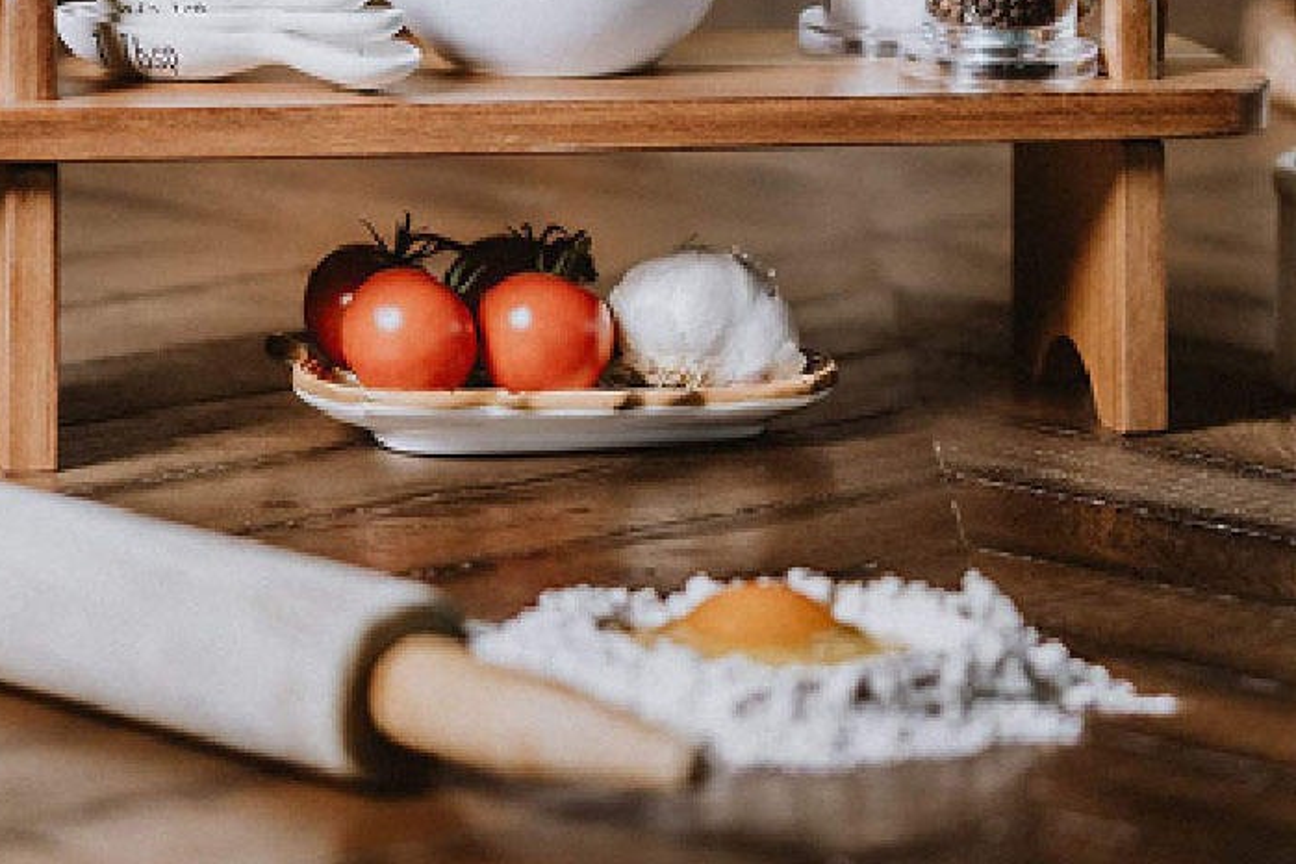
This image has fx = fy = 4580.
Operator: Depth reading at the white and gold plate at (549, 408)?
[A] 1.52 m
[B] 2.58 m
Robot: [A]
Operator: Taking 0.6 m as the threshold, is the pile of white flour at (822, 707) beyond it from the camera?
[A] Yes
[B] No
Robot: [A]
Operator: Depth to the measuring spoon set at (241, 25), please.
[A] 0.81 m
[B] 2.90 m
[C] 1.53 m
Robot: [C]
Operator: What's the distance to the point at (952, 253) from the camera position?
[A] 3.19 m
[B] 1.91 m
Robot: [B]
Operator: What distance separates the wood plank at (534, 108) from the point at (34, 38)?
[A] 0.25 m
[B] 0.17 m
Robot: [B]
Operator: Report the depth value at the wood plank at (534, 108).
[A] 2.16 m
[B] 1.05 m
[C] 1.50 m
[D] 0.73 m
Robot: [C]
